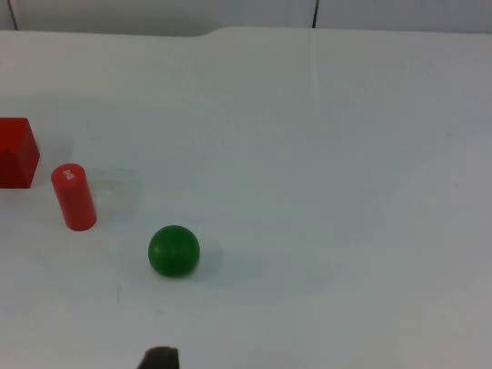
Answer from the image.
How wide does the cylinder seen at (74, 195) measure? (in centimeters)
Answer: Best guess: 2.9 centimeters.
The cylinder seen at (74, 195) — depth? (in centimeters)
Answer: Around 47.5 centimeters.
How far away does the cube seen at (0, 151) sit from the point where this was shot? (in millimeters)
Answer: Somewhere near 510 millimeters.
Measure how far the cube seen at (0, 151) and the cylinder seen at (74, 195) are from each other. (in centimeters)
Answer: That's roughly 9.3 centimeters.
